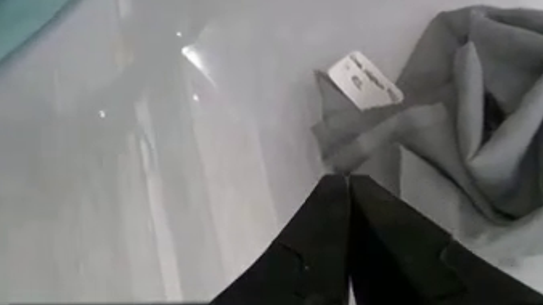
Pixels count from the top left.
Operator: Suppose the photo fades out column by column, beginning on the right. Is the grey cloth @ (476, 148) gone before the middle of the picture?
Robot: yes
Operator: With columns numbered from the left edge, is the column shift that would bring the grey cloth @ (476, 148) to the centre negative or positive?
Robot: negative
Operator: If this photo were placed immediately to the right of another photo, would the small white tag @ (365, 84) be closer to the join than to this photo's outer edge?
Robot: no
